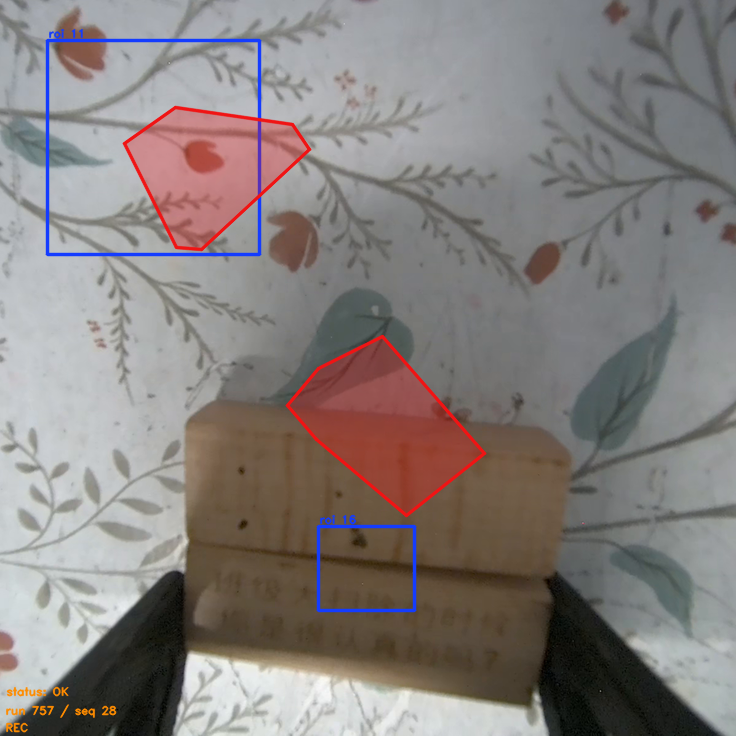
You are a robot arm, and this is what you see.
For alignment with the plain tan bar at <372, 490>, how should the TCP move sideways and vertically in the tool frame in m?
Right: 0.003 meters / up: 0.029 meters
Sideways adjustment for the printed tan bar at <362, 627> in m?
Right: 0.001 meters
